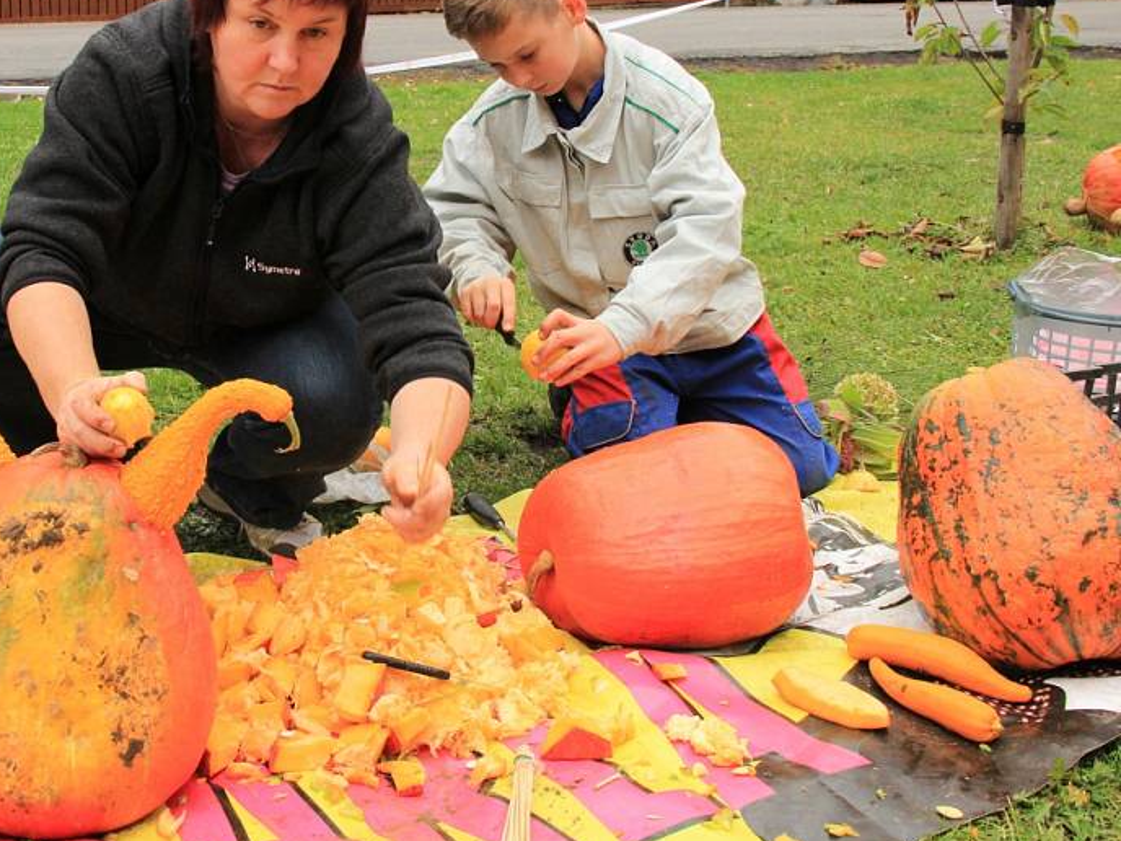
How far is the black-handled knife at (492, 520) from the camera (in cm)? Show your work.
Edges: (464, 495), (515, 539)
Actual size parallel to the image plane ≈ 16.0 cm
Size in the image = sqrt((515 - 464)^2 + (539 - 495)^2) = 67 px
Focal length ≈ 1430 px
Distance = focal length * actual size / size in the image = 1430 * 16.0 / 67 = 341.5 cm
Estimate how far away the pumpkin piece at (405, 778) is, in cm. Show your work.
Edges: (380, 770), (425, 770)
Actual size parallel to the image plane ≈ 7.0 cm
Size in the image = 425 - 380 = 45 px
Distance = focal length * actual size / size in the image = 1430 * 7.0 / 45 = 222.4 cm
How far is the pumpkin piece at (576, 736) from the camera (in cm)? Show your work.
Edges: (542, 743), (612, 743)
Actual size parallel to the image plane ≈ 11.5 cm
Size in the image = 612 - 542 = 70 px
Distance = focal length * actual size / size in the image = 1430 * 11.5 / 70 = 234.9 cm
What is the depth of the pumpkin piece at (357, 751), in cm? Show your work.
Edges: (365, 723), (352, 783)
Actual size parallel to the image plane ≈ 9.7 cm
Size in the image = sqrt((365 - 352)^2 + (783 - 723)^2) = 61 px
Distance = focal length * actual size / size in the image = 1430 * 9.7 / 61 = 227.4 cm
